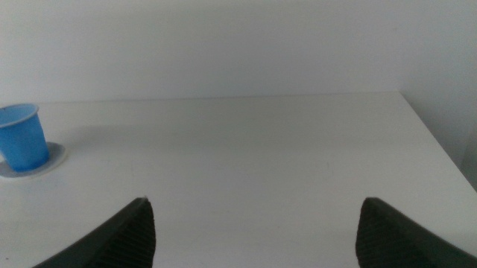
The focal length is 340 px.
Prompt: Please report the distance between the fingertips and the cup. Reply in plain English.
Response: About 0.436 m straight-line.

